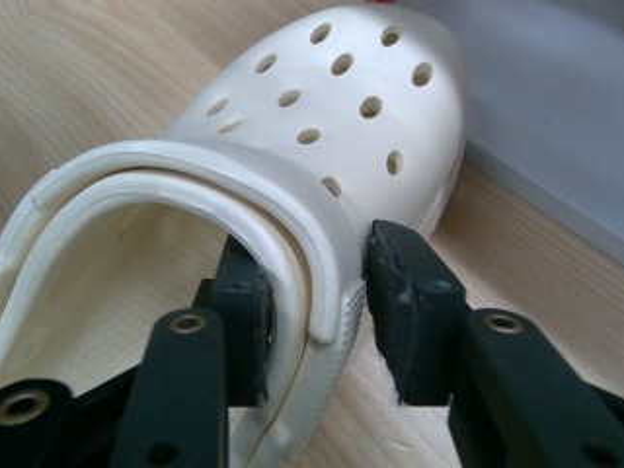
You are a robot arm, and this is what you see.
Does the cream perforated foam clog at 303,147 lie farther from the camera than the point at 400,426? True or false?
False.
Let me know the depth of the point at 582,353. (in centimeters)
15.7
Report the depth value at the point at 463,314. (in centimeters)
7.4
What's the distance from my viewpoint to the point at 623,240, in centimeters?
16.7
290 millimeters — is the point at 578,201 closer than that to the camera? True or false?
True.
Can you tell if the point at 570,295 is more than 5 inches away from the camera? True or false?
True.
